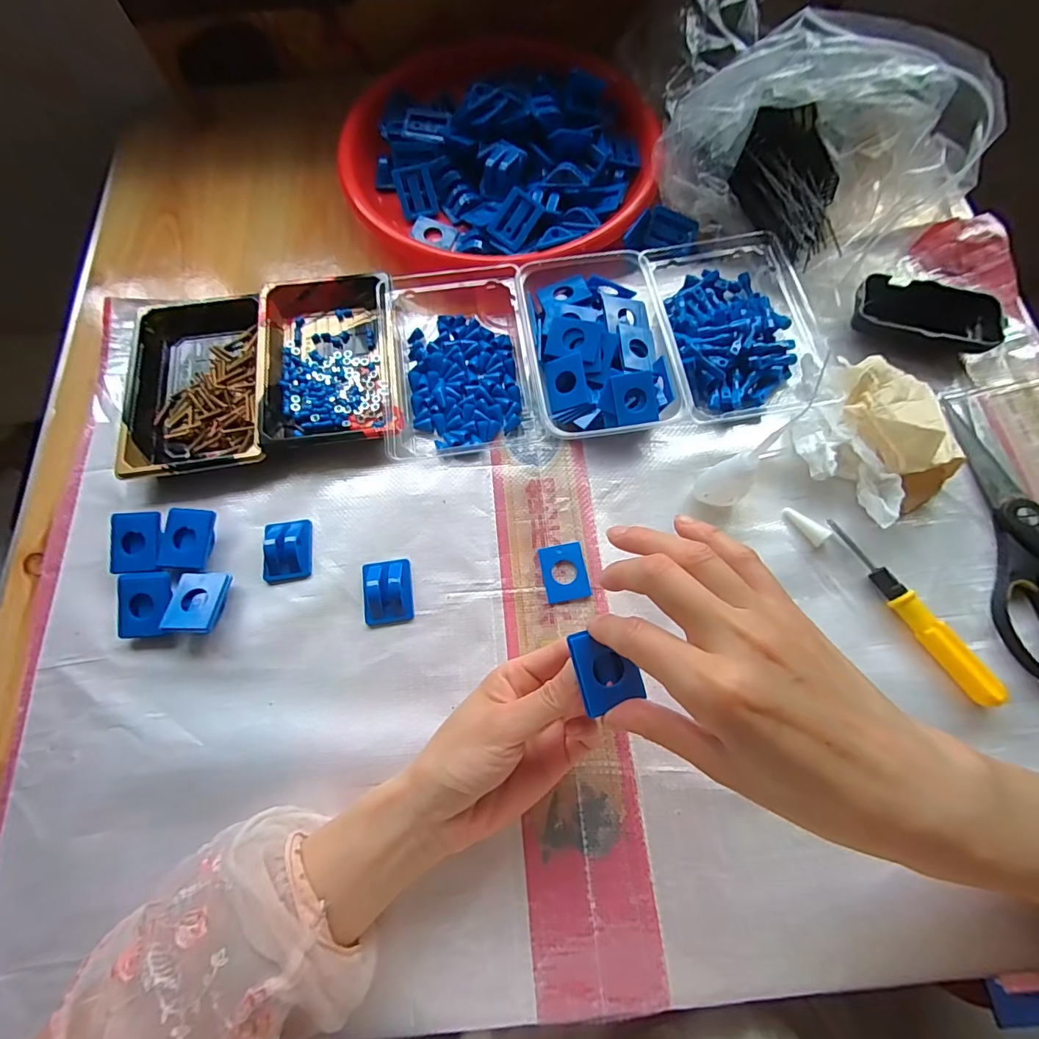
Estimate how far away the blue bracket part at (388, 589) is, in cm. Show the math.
Opposite edges: (388, 560), (388, 626)
Real size parallel to the image plane ≈ 4.6 cm
Size in the image = 626 − 560 = 66 px
Focal length ≈ 490 px
Depth = focal length × real size / size in the image = 490 × 4.6 / 66 = 34.2 cm
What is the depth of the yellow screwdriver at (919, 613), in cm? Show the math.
Opposite edges: (828, 520), (999, 706)
Real size parallel to the image plane ≈ 17.3 cm
Size in the image = √((999 − 828)² + (706 − 520)²) = 253 px
Depth = focal length × real size / size in the image = 490 × 17.3 / 253 = 33.5 cm
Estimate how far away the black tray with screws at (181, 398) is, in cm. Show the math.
Opposite edges: (188, 303), (188, 472)
Real size parallel to the image plane ≈ 13.9 cm
Size in the image = 472 − 303 = 169 px
Depth = focal length × real size / size in the image = 490 × 13.9 / 169 = 40.3 cm
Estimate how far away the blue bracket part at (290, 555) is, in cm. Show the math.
Opposite edges: (288, 521), (288, 582)
Real size parallel to the image plane ≈ 4.5 cm
Size in the image = 582 − 521 = 61 px
Depth = focal length × real size / size in the image = 490 × 4.5 / 61 = 36.1 cm
